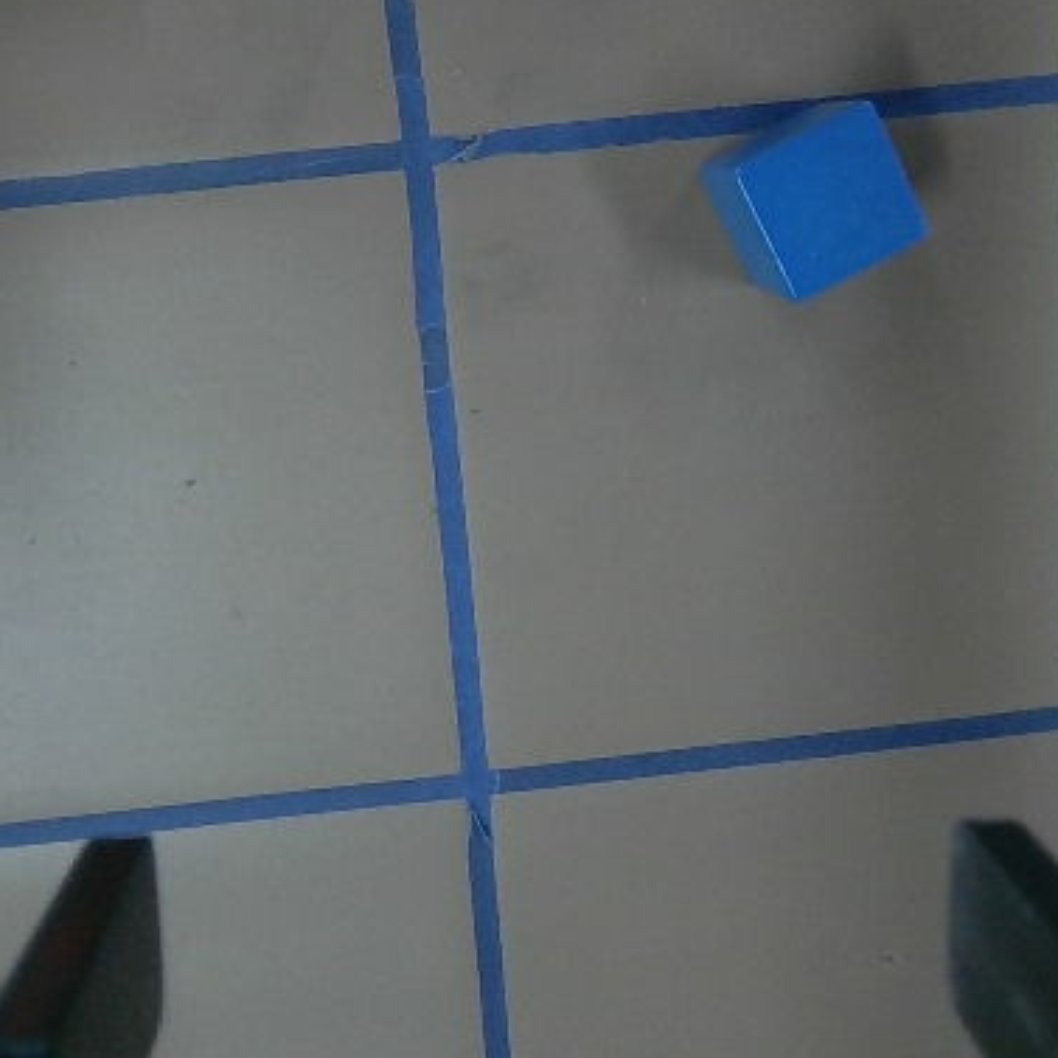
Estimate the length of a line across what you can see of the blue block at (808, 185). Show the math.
Actual size ≈ 5.2 cm
Opposite edges: (780, 127), (852, 272)
Apparent size = √((852 - 780)² + (272 - 127)²) = 162 px
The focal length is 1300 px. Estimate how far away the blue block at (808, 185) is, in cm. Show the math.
Distance = focal length × actual size / apparent size = 1300 × 5.2 / 162 = 41.7 cm
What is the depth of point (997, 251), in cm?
47.2
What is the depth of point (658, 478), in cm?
48.2
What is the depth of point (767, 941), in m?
0.521
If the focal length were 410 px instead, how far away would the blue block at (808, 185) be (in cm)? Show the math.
Distance = focal length × actual size / apparent size = 410 × 5.2 / 162 = 13.2 cm
